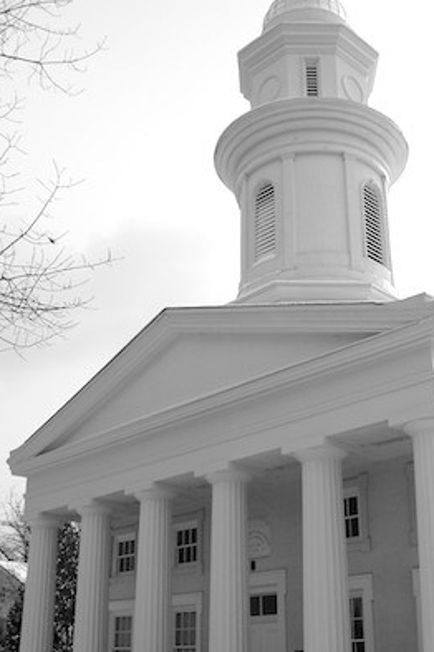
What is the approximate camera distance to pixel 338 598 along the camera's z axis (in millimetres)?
13758

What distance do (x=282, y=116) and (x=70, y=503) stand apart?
10.6 meters

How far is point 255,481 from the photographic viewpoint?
19.1 m

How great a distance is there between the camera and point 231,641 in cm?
1542

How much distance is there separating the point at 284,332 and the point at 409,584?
527cm

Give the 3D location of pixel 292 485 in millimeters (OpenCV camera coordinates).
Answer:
(1642, 3461, 18828)

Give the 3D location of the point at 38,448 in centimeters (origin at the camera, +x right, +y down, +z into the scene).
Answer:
(-444, 306, 2189)

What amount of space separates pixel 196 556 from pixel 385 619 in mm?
5924

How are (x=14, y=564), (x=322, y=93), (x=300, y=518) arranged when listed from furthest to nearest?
(x=14, y=564)
(x=322, y=93)
(x=300, y=518)

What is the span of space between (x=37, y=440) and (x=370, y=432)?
1036 centimetres

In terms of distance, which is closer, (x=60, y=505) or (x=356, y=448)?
(x=356, y=448)

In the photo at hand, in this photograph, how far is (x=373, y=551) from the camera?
55.2 ft

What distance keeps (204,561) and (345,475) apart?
16.1 ft

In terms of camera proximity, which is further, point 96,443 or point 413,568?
point 96,443

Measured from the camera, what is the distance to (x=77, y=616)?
1972 centimetres

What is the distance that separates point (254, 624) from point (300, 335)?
22.8ft

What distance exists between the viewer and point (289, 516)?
1875 cm

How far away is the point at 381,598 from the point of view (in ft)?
53.9

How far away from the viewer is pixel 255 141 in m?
21.9

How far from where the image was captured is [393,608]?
16210 mm

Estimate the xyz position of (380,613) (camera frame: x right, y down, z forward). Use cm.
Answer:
(312, 548, 1640)

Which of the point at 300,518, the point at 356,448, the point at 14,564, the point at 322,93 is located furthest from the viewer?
the point at 14,564

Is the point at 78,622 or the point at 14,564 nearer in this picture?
the point at 78,622
